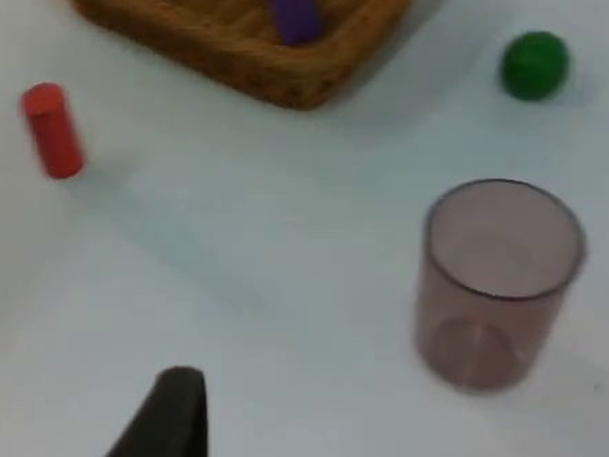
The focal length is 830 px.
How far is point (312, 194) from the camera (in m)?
0.528
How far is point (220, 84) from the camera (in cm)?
60.4
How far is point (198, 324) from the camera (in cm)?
46.9
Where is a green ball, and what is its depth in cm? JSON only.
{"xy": [536, 61], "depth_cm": 54.6}
